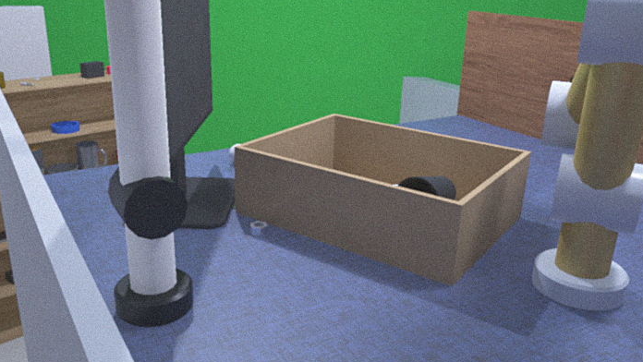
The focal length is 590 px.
### Camera-to-surface at column 309, row 159 range?
a) 14.3 cm b) 57.4 cm c) 115.2 cm d) 28.6 cm
c

### What is the depth value of the surface at column 594, row 90?
a) 96.5 cm b) 139.2 cm c) 66.9 cm d) 200.8 cm
c

### I need the actual distance from the nut at pixel column 259, row 228 to the surface at column 559, row 71, not the on-screen one.
a) 51.6 cm b) 16.5 cm c) 29.2 cm d) 91.1 cm
d

### distance camera the nut at pixel column 259, row 228
a) 93.1 cm b) 182.9 cm
a

### What distance is the surface at column 202, row 175 from the camera at?
a) 60.4 cm b) 233.9 cm c) 118.8 cm
c

### depth check: the surface at column 358, row 149 beyond the surface at column 631, row 120?
a) Yes b) No
a

### If I'm looking through this camera, how far away is the surface at column 559, row 71?
a) 87.3 cm b) 143.6 cm
b

